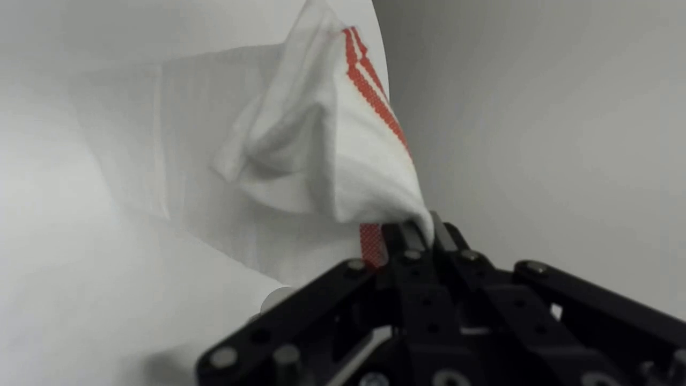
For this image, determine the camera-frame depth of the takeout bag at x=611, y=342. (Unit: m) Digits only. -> no takeout bag visible
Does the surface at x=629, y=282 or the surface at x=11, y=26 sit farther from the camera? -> surface at x=629, y=282
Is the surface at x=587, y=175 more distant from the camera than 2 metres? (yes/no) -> no
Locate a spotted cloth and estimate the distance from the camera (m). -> not found
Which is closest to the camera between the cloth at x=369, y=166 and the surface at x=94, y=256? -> cloth at x=369, y=166
